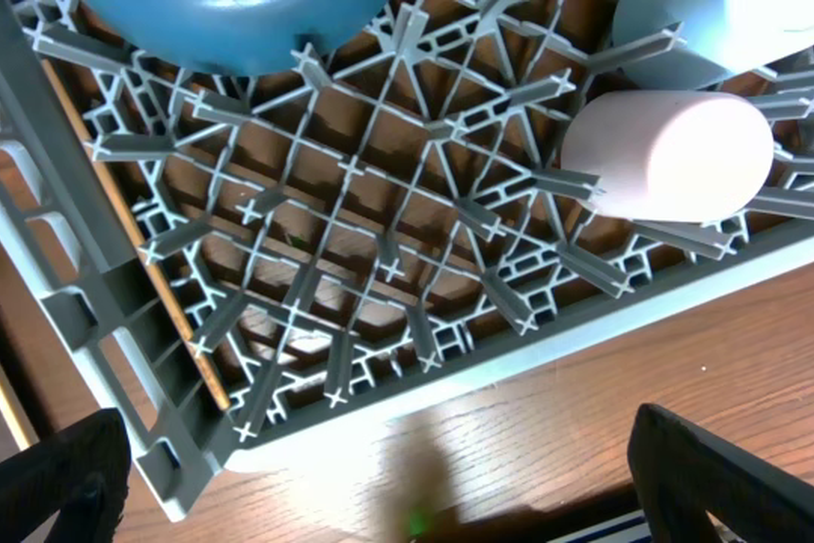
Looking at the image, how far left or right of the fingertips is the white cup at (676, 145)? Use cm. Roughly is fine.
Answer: Right 13 cm.
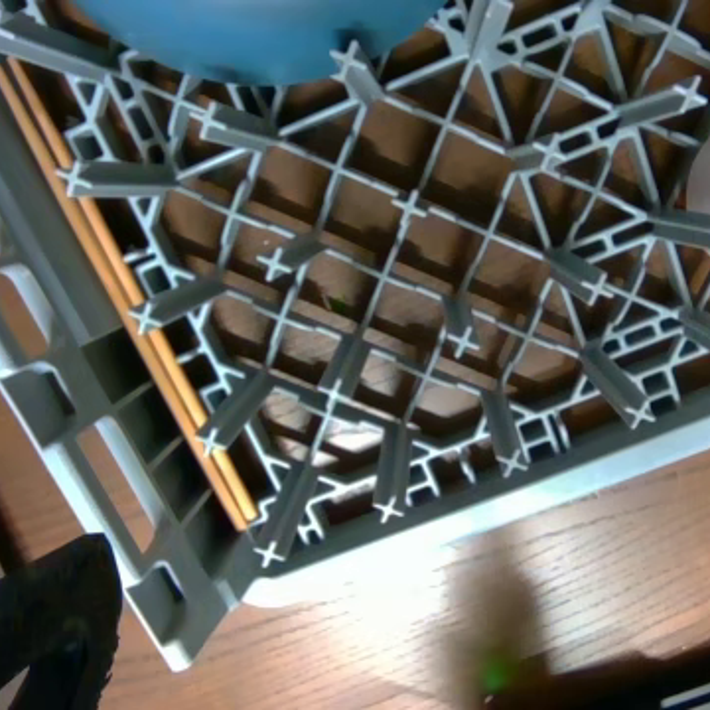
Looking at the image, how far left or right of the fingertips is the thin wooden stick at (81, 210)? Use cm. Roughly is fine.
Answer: Left 17 cm.
